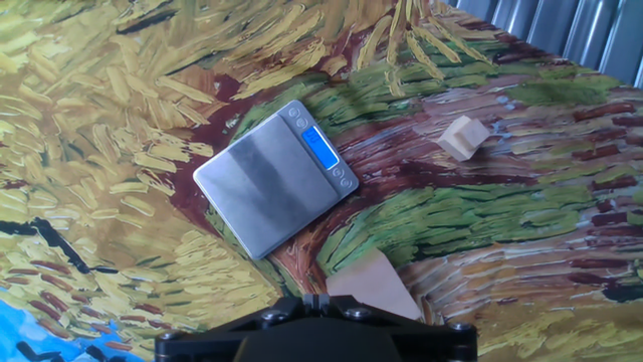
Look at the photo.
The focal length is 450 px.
### What's the range from the camera to the spot at pixel (x=624, y=113)?
A: 0.163 m B: 0.453 m C: 0.272 m D: 0.098 m
B: 0.453 m

### Checking: how far is the spot at pixel (x=273, y=115) from my camera right now?
A: 0.433 m B: 0.687 m
A: 0.433 m

### How far is the spot at pixel (x=261, y=63) from where the picture was taken?
A: 1.502 m B: 2.756 m C: 0.446 m D: 0.818 m
C: 0.446 m

### The spot at pixel (x=562, y=67) — depth?
A: 0.304 m B: 0.452 m C: 0.205 m
B: 0.452 m

